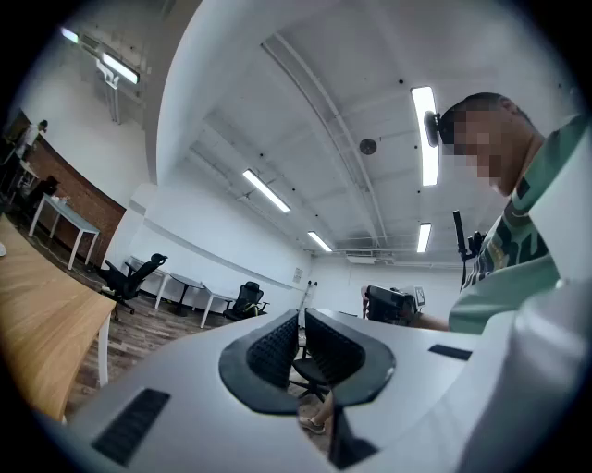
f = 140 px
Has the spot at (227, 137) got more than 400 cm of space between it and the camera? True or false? false
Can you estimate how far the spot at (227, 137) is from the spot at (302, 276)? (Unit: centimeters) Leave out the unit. 516.9
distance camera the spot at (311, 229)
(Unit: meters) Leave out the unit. 4.379
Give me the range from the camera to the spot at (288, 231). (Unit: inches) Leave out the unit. 183.0
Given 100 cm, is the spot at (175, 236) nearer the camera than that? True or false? false
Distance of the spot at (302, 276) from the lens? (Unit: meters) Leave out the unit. 5.610
